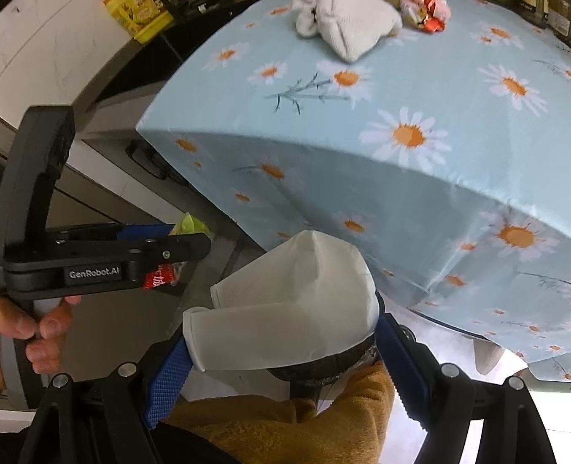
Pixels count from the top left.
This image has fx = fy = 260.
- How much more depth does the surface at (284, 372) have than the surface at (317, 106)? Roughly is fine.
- 244 millimetres, approximately.
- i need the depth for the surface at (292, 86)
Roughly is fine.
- Maybe 190 millimetres.
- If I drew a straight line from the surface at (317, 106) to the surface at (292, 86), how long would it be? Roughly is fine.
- approx 40 millimetres
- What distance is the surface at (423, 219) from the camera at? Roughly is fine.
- The camera is 174 millimetres from the surface at (423, 219).
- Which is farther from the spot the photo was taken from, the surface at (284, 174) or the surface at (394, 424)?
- It's the surface at (394, 424).
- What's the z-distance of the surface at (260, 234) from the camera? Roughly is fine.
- Close to 529 millimetres.
